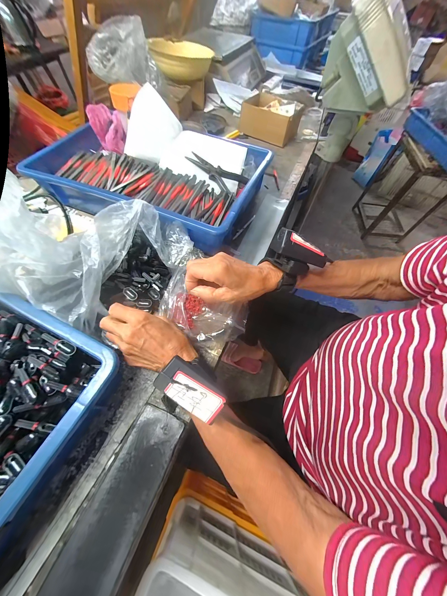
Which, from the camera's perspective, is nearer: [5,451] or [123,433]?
[5,451]

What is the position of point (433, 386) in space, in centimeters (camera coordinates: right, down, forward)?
(16.9, 7.2, 16.8)

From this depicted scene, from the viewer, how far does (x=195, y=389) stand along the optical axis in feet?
0.635

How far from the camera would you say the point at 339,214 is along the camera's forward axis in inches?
57.29

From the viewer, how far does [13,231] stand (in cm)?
20.2

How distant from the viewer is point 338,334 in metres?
0.297

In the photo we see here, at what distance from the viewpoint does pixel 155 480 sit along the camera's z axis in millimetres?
225

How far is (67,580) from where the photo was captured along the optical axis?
0.185m

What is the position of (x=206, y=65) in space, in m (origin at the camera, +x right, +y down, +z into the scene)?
(-0.048, -0.679, 0.607)

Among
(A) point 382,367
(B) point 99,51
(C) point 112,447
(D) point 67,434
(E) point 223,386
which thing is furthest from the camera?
(E) point 223,386

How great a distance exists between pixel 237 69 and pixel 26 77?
1908 mm

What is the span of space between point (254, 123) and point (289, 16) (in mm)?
753

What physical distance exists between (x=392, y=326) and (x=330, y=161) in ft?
1.700

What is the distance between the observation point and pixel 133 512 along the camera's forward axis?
0.209 metres

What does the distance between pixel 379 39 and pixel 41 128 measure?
0.880 m

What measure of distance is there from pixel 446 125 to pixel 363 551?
5.069ft

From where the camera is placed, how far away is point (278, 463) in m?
0.213

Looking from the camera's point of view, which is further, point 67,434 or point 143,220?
point 143,220

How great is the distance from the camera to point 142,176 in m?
0.393

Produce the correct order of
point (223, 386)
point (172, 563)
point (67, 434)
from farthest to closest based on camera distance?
point (223, 386) → point (172, 563) → point (67, 434)

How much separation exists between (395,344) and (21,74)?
2.721 m

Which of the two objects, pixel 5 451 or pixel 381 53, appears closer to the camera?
pixel 5 451

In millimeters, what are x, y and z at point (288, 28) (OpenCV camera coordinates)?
(270, -1122, 866)
